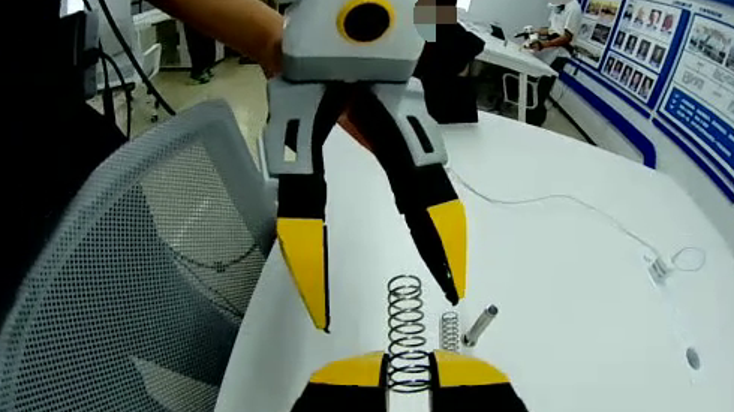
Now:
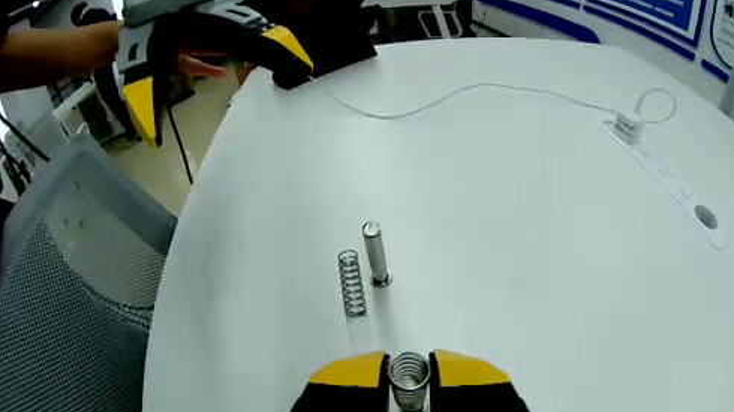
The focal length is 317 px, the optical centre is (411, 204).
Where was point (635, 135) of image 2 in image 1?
[665, 277]
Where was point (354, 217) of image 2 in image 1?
hidden
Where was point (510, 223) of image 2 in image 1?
[561, 326]
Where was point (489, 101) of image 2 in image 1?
[565, 211]
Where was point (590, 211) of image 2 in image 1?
[615, 332]
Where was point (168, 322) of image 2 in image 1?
[271, 319]
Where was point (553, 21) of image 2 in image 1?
[621, 123]
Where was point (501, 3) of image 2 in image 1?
[580, 89]
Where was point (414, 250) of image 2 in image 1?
[495, 326]
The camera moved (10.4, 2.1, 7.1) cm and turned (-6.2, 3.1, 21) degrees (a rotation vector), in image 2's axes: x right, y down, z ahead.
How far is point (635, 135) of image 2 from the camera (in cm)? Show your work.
Same point in image 1: (665, 277)
Lens distortion: too large to triangulate
Depth ≈ 35.4 cm
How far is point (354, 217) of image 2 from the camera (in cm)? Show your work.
Same point in image 1: hidden, so can't triangulate
Depth ≈ 28.1 cm
